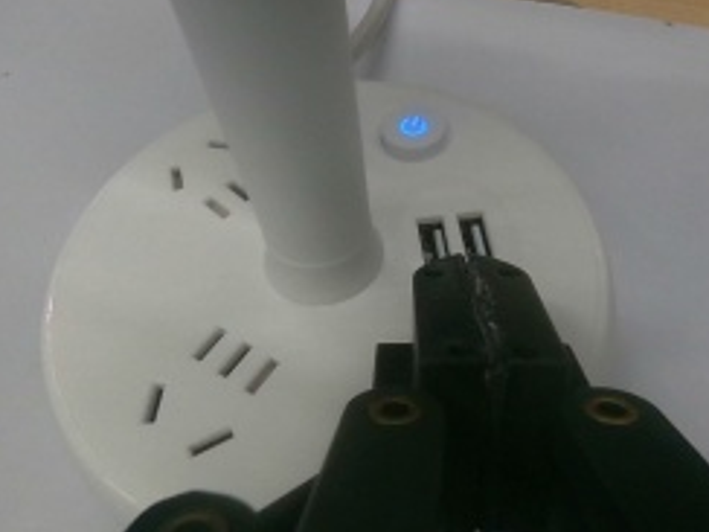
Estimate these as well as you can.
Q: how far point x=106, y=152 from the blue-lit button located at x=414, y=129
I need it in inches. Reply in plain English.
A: The segment joining point x=106, y=152 and the blue-lit button located at x=414, y=129 has a length of 4.1 in.
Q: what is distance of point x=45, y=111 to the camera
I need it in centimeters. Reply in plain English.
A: Seen from the camera, point x=45, y=111 lies at a depth of 21.6 cm.
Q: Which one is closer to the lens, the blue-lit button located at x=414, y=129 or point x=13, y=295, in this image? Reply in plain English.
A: For the blue-lit button located at x=414, y=129 versus point x=13, y=295, closer to the camera is the blue-lit button located at x=414, y=129.
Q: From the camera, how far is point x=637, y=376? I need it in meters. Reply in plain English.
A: From the viewpoint of this photo, point x=637, y=376 is 0.140 m away.
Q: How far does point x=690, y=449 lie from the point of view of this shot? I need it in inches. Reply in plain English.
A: The distance from the camera to point x=690, y=449 is 2.5 in.
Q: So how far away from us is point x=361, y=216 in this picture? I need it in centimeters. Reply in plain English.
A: The distance between the lens and point x=361, y=216 is 11.6 cm.
